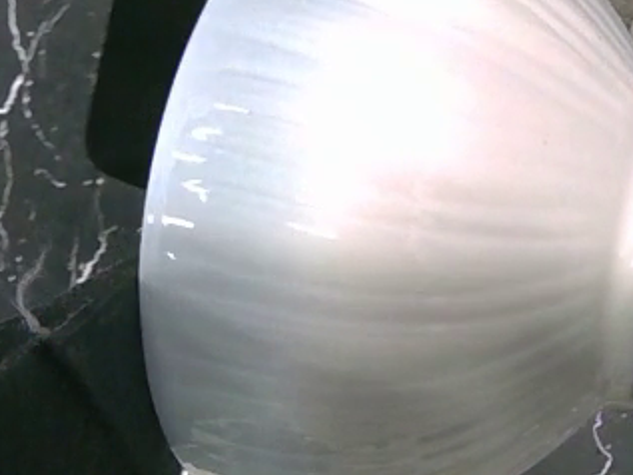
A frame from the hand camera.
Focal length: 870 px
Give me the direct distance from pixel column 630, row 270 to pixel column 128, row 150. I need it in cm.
18.3 centimetres
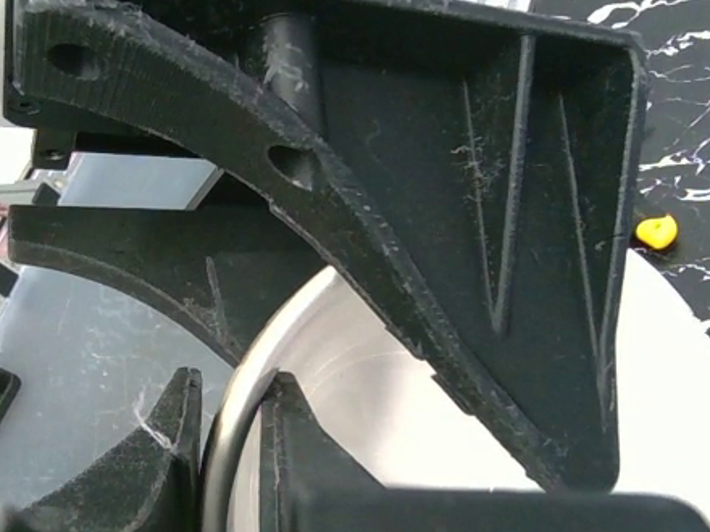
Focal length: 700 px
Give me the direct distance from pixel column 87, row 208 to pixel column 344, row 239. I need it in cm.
9.3 centimetres
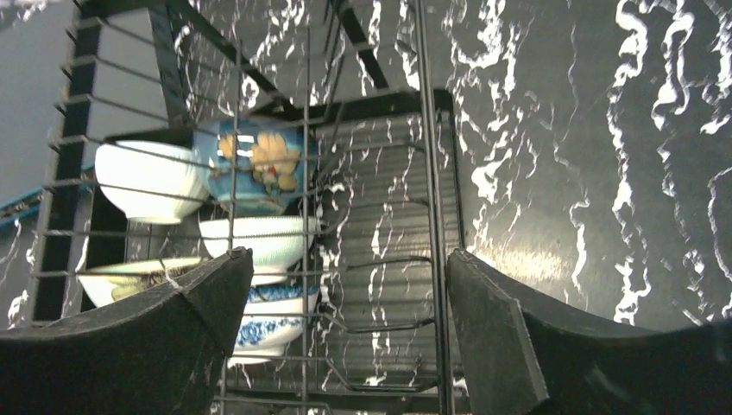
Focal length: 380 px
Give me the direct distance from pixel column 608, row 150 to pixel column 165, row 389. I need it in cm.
40.9 centimetres
